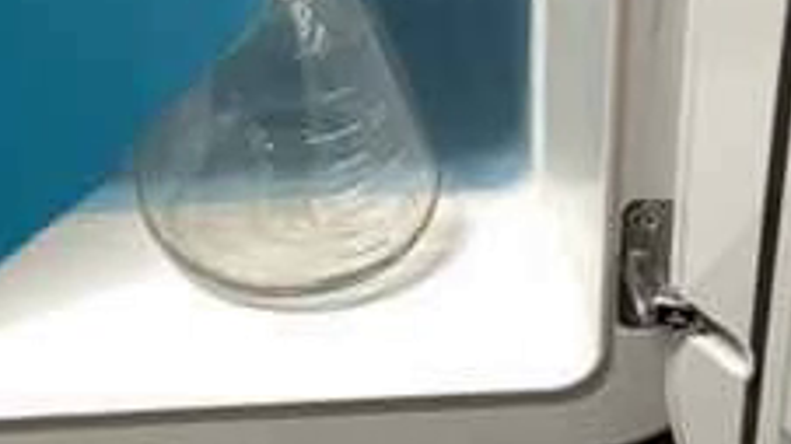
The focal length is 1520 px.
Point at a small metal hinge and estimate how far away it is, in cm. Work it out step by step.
Position in the image: (652, 302)
Edges: (666, 201), (666, 330)
Apparent size = 330 - 201 = 129 px
Physical size ≈ 2.8 cm
Depth = focal length × physical size / apparent size = 1520 × 2.8 / 129 = 33.0 cm
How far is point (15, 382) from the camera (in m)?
0.37
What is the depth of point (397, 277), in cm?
39.5
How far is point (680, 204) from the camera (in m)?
0.32
